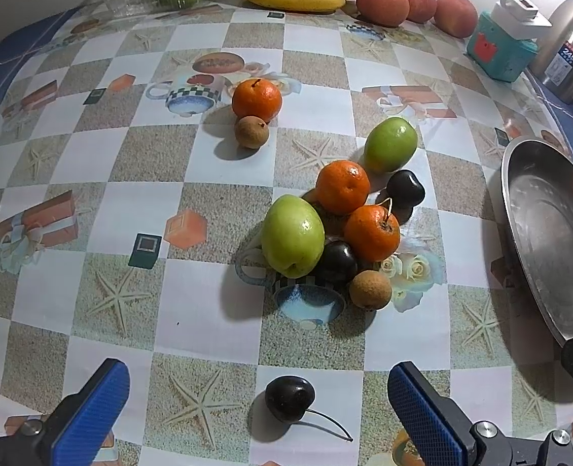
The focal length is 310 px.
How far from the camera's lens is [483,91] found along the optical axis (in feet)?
1.041

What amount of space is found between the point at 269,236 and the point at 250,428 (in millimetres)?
114

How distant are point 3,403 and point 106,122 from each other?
0.265 meters

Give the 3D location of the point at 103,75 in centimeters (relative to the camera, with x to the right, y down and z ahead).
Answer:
(-19.9, -18.7, 27.8)

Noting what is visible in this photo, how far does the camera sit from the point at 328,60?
301 mm

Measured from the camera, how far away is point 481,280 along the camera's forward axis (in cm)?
21.1

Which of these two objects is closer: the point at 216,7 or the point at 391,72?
the point at 391,72

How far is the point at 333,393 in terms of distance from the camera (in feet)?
0.559

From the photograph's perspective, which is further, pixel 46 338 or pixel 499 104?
pixel 499 104

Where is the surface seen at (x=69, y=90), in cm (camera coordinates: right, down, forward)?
(-24.3, -17.6, 26.9)

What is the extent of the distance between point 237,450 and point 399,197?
200 mm

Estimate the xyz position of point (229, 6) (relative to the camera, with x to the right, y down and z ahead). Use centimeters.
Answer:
(-6.8, -32.3, 34.9)

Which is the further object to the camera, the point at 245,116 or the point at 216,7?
the point at 216,7

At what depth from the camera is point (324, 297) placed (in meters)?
0.196

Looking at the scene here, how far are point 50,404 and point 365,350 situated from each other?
0.220m

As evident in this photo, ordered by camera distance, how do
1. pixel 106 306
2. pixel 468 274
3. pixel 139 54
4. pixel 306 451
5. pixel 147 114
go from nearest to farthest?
pixel 306 451
pixel 106 306
pixel 468 274
pixel 147 114
pixel 139 54

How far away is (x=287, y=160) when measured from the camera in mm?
239

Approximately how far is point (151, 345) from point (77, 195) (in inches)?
5.56

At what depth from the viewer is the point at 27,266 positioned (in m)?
0.185

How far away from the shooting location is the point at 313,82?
0.282 meters

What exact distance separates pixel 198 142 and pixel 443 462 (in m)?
0.254

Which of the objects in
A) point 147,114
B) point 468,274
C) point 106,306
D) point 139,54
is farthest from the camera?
point 139,54

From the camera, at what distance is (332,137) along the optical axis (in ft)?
0.829
